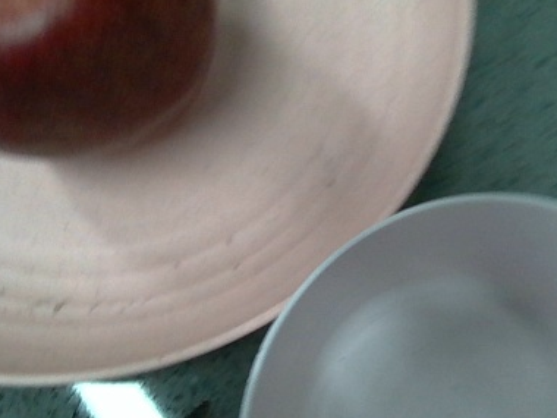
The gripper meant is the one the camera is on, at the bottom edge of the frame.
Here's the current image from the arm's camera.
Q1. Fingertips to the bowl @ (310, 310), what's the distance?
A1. Roughly 3.9 cm

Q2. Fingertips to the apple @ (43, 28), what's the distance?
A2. Roughly 9.9 cm

